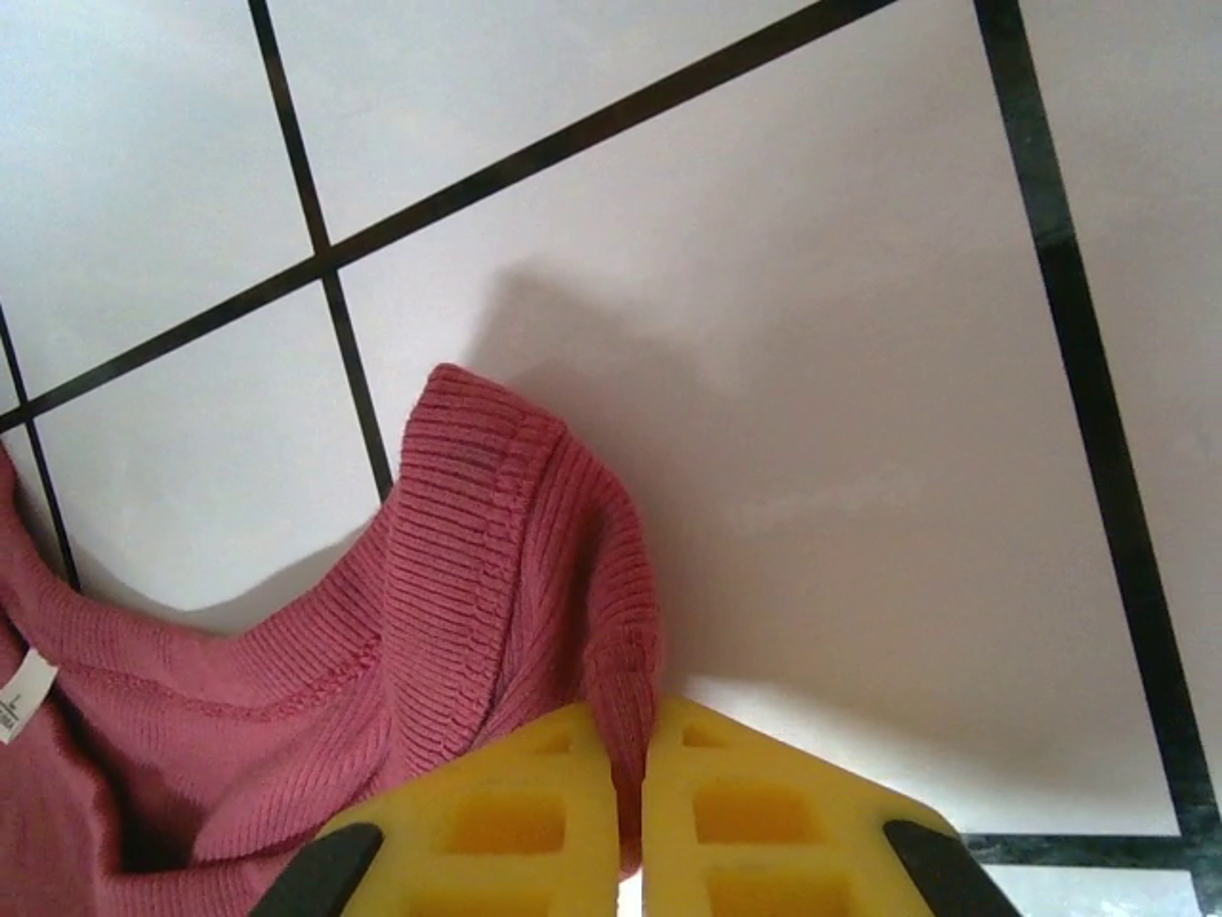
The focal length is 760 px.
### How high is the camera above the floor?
0.094 m.

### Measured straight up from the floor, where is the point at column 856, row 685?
0.000 m.

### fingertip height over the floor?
0.015 m.

